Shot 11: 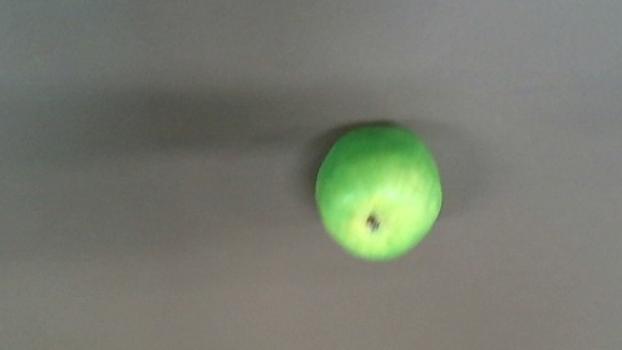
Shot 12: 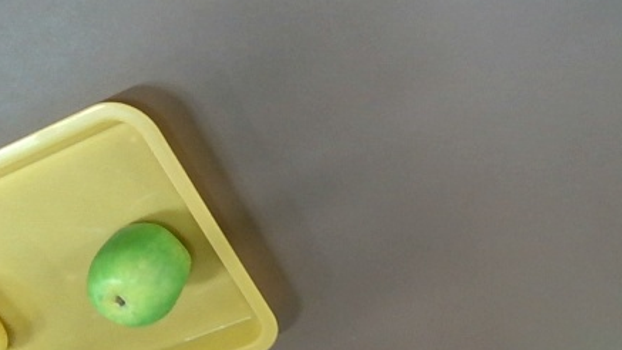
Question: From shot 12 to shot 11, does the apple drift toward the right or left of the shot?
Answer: right

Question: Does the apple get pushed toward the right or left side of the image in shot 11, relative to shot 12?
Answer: right

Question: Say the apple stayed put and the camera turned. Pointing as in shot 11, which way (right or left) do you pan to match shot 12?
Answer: right

